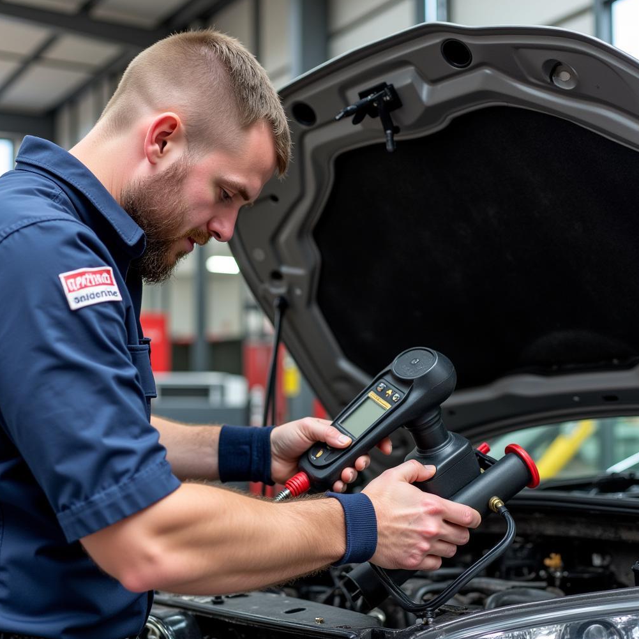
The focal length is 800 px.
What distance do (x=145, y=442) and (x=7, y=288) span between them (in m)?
0.27

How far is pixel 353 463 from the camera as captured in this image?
1553mm

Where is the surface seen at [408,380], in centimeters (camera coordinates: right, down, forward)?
(17, 11, 149)

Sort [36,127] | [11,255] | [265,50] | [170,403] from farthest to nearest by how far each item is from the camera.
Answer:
[36,127], [265,50], [170,403], [11,255]

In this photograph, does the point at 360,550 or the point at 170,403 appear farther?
the point at 170,403

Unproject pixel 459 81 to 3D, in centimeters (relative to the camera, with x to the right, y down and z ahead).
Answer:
(28, -48, 160)

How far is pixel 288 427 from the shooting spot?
5.66ft

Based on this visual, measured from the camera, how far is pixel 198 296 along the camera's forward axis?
10.3 meters

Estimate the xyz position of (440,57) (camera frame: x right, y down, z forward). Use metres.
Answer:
(0.24, -0.52, 1.58)

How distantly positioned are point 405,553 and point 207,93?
2.76ft

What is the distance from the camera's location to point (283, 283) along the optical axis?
2.24 metres

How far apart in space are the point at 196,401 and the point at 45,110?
8675 mm

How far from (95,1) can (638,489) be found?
8337 millimetres

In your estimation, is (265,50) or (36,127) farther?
(36,127)

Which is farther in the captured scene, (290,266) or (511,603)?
(290,266)

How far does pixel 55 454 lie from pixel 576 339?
1.37 meters

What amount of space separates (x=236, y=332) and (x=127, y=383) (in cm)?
1657

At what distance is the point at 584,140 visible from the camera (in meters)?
1.55

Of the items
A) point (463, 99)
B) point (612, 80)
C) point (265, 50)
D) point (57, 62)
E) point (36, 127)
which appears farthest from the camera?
point (36, 127)

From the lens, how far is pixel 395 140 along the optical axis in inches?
71.4

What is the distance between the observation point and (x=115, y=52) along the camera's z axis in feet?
34.4

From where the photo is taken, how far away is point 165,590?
111 cm

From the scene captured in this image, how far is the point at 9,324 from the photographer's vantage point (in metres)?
1.04
